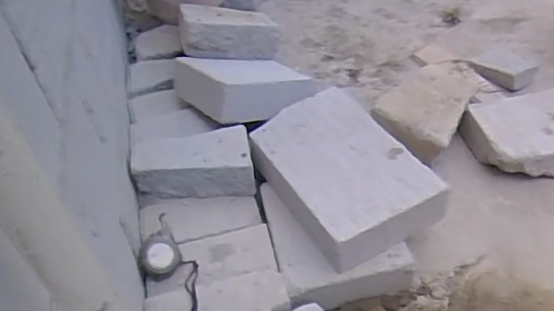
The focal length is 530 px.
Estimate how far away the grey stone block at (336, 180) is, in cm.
87.7
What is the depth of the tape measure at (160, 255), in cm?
80.1
